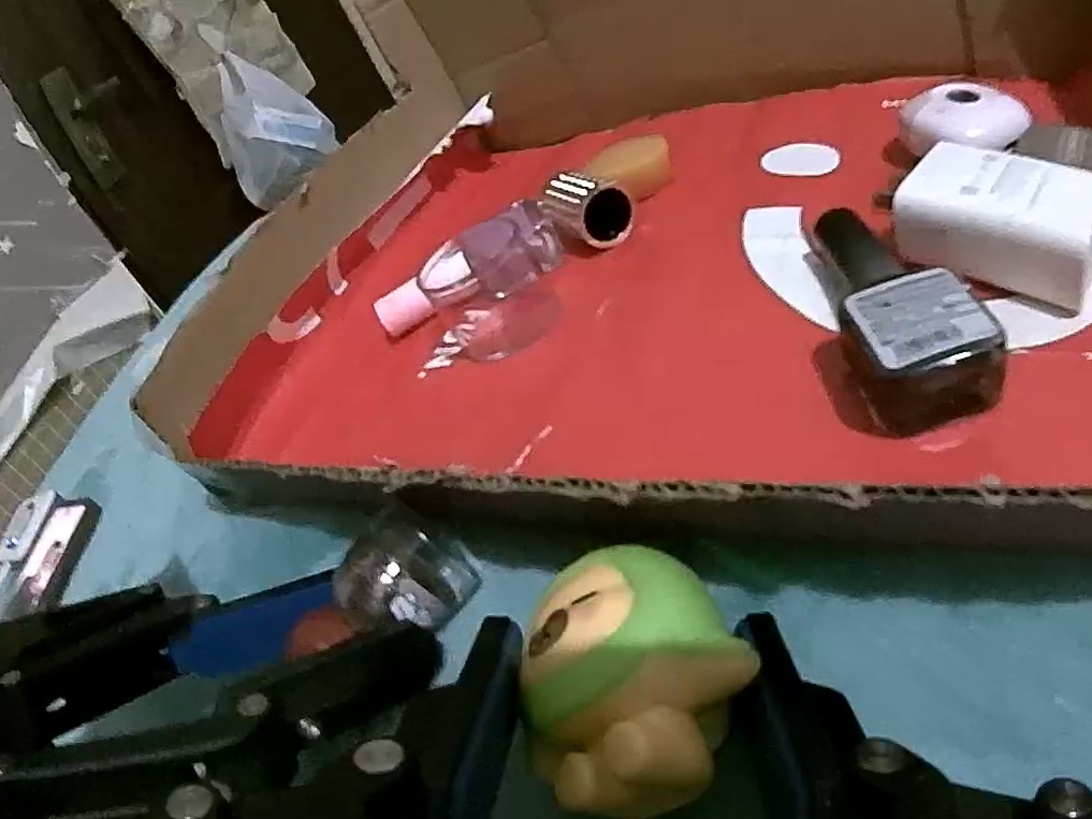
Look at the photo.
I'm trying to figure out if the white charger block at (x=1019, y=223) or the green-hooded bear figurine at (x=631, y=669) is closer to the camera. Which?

The green-hooded bear figurine.

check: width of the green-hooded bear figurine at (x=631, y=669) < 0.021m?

No.

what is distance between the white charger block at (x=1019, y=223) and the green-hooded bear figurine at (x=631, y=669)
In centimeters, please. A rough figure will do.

14cm.

